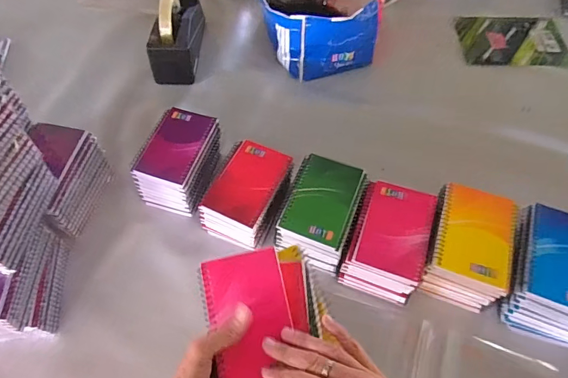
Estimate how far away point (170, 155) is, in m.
0.611
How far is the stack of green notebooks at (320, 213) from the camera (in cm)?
58.5
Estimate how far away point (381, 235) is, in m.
0.528
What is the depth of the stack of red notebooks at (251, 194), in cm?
61.4
